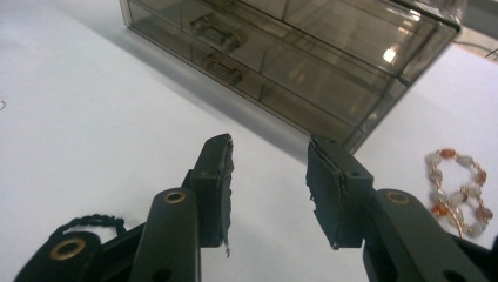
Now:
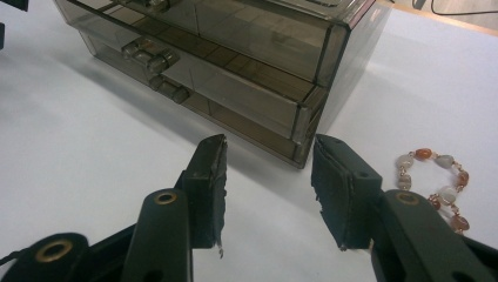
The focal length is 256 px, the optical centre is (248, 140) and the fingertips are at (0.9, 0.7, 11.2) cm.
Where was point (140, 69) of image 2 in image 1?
[186, 47]
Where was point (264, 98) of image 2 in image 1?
[340, 85]
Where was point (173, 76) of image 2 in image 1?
[239, 57]
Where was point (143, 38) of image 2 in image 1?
[214, 14]
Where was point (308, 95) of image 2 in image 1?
[390, 86]
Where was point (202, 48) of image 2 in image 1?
[275, 31]
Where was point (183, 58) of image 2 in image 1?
[256, 39]
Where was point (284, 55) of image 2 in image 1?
[373, 47]
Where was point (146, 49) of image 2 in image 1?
[215, 26]
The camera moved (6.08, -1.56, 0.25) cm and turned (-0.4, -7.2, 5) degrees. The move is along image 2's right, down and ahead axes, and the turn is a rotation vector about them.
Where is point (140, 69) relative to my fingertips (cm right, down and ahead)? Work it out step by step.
Match in image 1: (186, 47)
Lens distortion: small
Corrected for the turn = (186, 47) rotated by (0.4, 7.2, -5) degrees = (211, 51)
Parallax in x = 211 − 140 = 71 px
Pixels from centre = 211 − 248 = -37 px
Depth = (focal length × move right − pixels from centre × move ahead) / parallax = (256 × 6.08 − (-37) × 0.25) / 71 = (1556.48 − (-9.25)) / 71 = 1565.73 / 71 = 22.1 cm
Right of the camera = (x − centre x) × depth / focal length = (140 − 248) × 22.1 / 256 = -9.3 cm
Down from the camera = (y − centre y) × depth / focal length = (69 − 140) × 22.1 / 256 = -6.1 cm
Offset = (right, down, depth) − fingertips = (-9.3, -6.1, 22.1) − (0.9, 0.7, 11.2) = (-10.2, -6.8, 10.9) cm
Between the fingers? no
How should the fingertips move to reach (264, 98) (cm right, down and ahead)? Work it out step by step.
Match in image 1: (340, 85)
Lens distortion: small
Corrected for the turn = (340, 85) rotated by (0.4, 7.2, -5) degrees = (373, 70)
Parallax in x = 373 − 264 = 109 px
Pixels from centre = 373 − 248 = 125 px
Depth = (focal length × move right − pixels from centre × move ahead) / parallax = (256 × 6.08 − 125 × 0.25) / 109 = (1556.48 − 31.25) / 109 = 1525.23 / 109 = 14.0 cm
Right of the camera = (x − centre x) × depth / focal length = (264 − 248) × 14.0 / 256 = 0.9 cm
Down from the camera = (y − centre y) × depth / focal length = (98 − 140) × 14.0 / 256 = -2.3 cm
Offset = (right, down, depth) − fingertips = (0.9, -2.3, 14.0) − (0.9, 0.7, 11.2) = (0.0, -3.0, 2.8) cm
Between the fingers? no
